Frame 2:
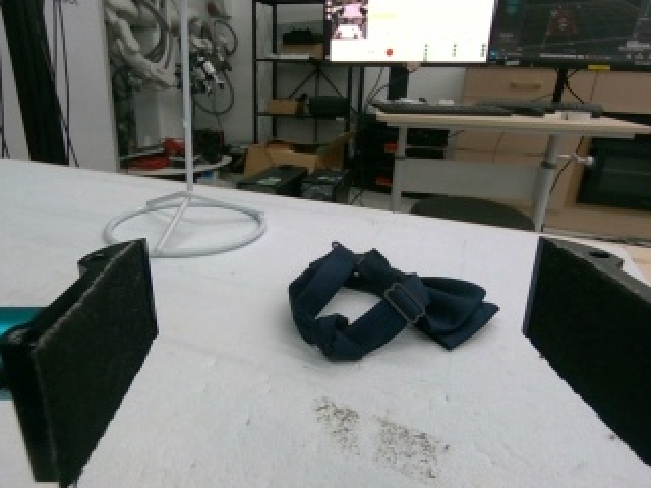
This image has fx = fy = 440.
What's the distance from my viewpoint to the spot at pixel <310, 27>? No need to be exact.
10 ft
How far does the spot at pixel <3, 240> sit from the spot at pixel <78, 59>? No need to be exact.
8 ft
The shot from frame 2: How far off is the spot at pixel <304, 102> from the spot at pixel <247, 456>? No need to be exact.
10 ft
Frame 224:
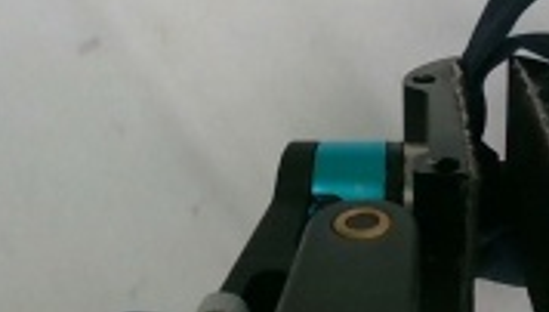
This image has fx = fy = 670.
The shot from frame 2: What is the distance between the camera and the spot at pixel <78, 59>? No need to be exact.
7 ft
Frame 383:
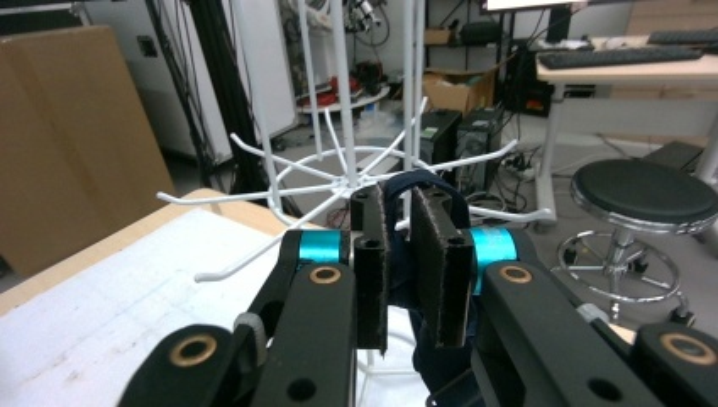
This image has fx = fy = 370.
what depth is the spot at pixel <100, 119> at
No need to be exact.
5 ft
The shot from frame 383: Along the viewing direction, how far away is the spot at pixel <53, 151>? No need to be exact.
5 ft
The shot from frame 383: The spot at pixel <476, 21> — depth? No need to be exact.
9 ft
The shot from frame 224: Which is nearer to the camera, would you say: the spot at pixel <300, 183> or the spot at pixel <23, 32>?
The spot at pixel <300, 183>
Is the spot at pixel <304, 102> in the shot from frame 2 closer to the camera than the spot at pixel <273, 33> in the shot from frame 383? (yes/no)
No
